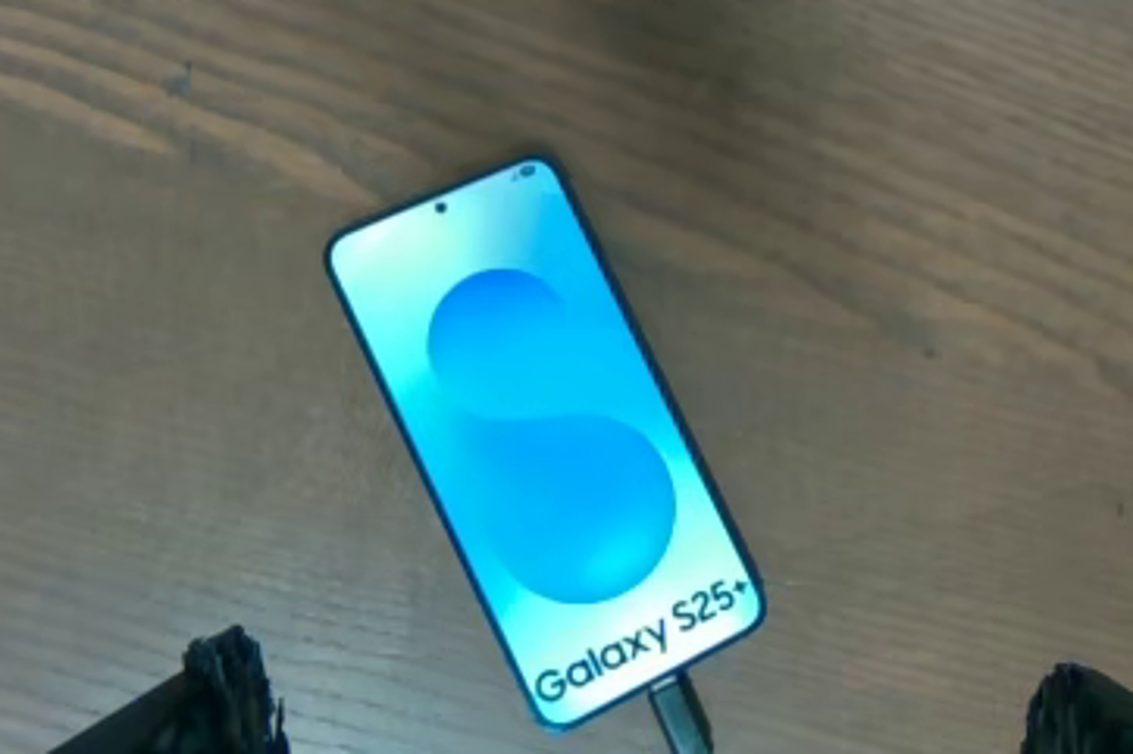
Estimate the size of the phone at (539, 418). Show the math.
Physical size ≈ 15.8 cm
Edge pixels: (433, 193), (661, 677)
Size in pixels = sqrt((661 - 433)^2 + (677 - 193)^2) = 535 px
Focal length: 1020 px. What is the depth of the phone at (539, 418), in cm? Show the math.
Depth = focal length * physical size / size in pixels = 1020 * 15.8 / 535 = 30.1 cm
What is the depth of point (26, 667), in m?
0.27
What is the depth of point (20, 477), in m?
0.28
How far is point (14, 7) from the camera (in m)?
0.30
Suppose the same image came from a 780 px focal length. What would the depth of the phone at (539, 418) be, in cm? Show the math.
Depth = focal length * physical size / size in pixels = 780 * 15.8 / 535 = 23.0 cm
